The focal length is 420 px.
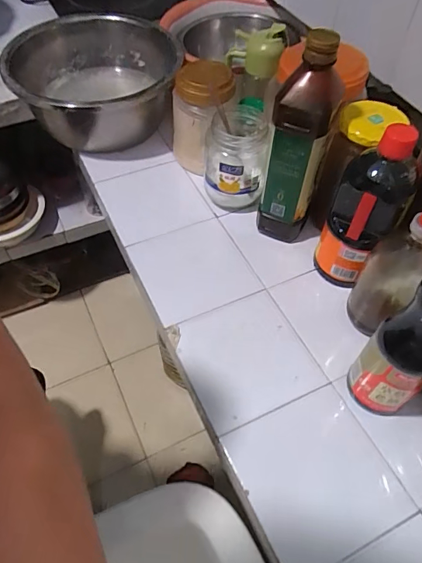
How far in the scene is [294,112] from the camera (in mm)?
464

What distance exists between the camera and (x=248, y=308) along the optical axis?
0.554m

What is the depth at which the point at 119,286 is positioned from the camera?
1.370m

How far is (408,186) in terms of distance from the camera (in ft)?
1.511

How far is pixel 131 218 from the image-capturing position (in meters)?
0.648

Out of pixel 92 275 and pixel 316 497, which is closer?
pixel 316 497

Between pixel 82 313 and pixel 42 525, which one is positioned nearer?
pixel 42 525

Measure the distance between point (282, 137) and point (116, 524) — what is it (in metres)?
0.472

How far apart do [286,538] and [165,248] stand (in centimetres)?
39.3

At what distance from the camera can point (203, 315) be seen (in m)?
0.545

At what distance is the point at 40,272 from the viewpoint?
50.05 inches

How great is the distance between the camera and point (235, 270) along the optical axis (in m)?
0.589

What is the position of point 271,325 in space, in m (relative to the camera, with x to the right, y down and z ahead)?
(0.078, 0.057, 0.538)

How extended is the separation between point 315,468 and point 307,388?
0.286ft

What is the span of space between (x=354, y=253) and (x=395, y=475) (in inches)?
9.96

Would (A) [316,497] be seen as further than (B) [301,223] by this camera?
No

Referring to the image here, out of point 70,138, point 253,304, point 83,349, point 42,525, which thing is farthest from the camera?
point 83,349

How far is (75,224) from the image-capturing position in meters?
1.113

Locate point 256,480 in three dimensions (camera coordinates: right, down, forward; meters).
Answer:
(0.048, 0.208, 0.434)

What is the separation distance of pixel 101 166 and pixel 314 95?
0.384 metres

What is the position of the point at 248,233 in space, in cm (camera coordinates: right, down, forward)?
(5.7, -7.3, 63.8)

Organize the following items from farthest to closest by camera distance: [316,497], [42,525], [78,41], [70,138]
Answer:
[78,41]
[70,138]
[316,497]
[42,525]

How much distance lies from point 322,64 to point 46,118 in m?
0.442
